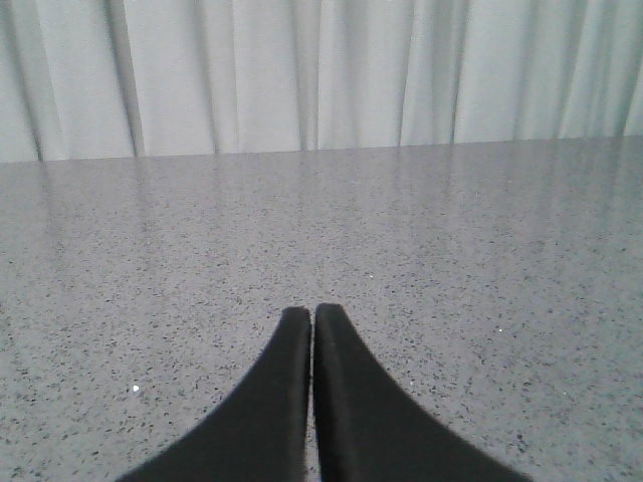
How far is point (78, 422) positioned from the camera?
0.822 ft

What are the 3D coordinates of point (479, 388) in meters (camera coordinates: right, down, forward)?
(0.092, 0.091, 0.270)

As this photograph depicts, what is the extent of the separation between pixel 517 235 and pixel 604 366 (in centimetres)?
18.1

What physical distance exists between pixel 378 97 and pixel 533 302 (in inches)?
18.31

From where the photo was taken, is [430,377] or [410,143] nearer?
[430,377]

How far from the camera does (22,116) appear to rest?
2.272ft

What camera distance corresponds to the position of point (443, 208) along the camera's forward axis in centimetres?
51.8

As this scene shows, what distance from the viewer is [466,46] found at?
2.389 ft

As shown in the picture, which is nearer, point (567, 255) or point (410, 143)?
point (567, 255)

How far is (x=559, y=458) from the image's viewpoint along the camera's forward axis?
22.7 cm

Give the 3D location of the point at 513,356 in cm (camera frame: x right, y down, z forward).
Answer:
(12.0, 8.1, 29.4)

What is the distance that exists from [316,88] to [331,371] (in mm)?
681

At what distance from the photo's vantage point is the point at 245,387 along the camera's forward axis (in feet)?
0.266

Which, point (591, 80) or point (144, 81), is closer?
point (144, 81)

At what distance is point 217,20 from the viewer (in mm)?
689

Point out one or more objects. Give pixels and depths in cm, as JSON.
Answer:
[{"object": "curtain", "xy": [252, 70], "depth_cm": 70.2}]

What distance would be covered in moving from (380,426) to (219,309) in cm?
28.5

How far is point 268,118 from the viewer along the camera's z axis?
0.734 meters
